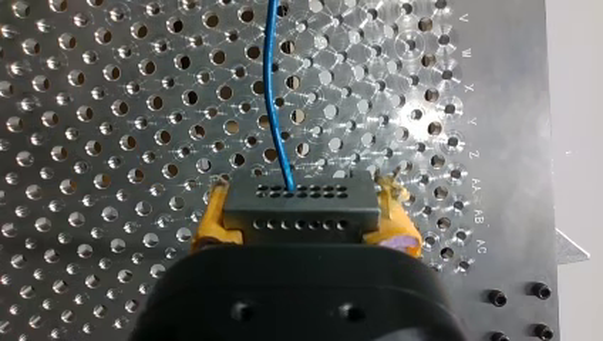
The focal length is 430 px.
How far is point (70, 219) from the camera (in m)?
0.270
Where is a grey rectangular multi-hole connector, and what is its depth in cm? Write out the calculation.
Pixel: (323, 213)
Endpoints: (225, 213), (377, 206)
Span in the image = sqrt((377 - 225)^2 + (213 - 206)^2) = 152 px
True span: about 4.3 cm
Depth = focal length * true span / span in the image = 430 * 4.3 / 152 = 12.2 cm
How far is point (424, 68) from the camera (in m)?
0.262
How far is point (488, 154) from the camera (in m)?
0.276
